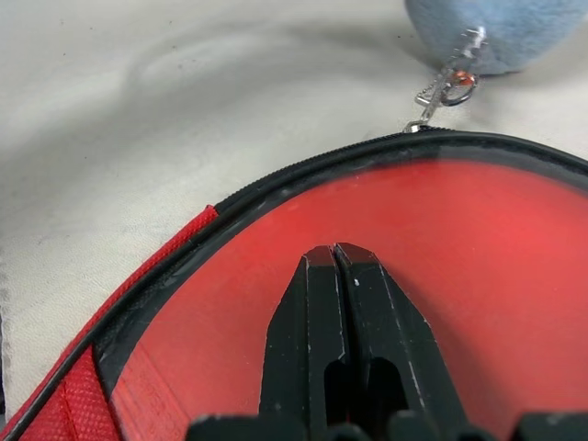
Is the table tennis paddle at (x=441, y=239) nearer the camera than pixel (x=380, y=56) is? Yes
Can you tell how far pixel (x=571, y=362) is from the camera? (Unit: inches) Looking through the camera, pixel (x=571, y=362) is about 3.5 in away.
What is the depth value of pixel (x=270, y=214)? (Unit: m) The z-distance from the camera to pixel (x=270, y=214) is 0.114 m.
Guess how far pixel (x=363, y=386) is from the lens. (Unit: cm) The z-distance from the camera to pixel (x=363, y=386) is 6.1 cm.
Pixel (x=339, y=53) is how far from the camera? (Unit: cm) Pixel (x=339, y=53) has a depth from the camera of 18.7 cm.
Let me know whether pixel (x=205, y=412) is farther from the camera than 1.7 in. Yes
